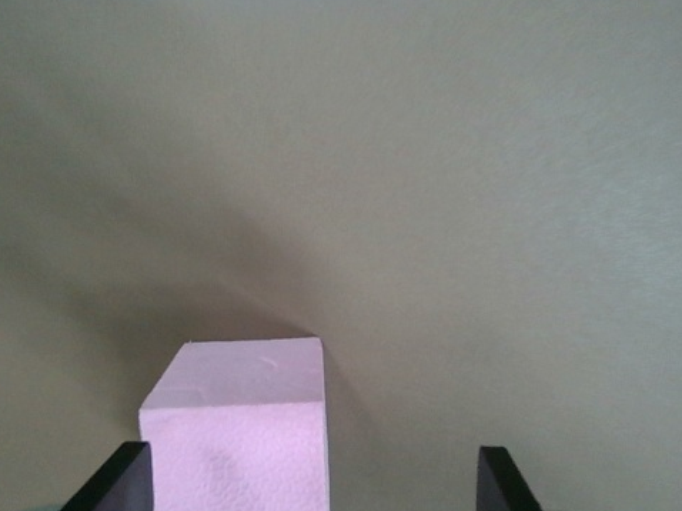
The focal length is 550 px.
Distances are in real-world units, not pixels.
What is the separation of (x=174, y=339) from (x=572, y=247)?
0.567ft

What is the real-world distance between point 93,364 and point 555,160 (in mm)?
213

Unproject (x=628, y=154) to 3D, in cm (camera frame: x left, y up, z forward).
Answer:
(-11.5, 4.0, 21.8)

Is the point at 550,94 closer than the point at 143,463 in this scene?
No

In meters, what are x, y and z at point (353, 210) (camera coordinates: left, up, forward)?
(-0.005, 0.018, 0.223)

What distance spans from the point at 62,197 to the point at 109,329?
0.190 ft

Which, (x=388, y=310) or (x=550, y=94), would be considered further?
(x=388, y=310)

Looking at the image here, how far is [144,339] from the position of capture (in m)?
0.239

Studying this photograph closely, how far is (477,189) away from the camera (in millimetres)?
221

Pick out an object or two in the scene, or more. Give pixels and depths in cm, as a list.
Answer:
- light pink block (240, 466): 17.6 cm

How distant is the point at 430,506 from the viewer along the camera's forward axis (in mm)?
261

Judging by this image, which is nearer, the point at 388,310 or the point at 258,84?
the point at 258,84

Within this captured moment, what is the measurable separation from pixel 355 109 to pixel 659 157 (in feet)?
0.404

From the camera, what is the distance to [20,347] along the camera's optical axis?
0.240 metres

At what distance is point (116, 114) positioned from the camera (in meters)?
0.215

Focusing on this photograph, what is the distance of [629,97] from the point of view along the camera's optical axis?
0.212m

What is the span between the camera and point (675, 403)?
0.248 meters

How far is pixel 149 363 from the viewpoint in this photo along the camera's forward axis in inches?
9.51
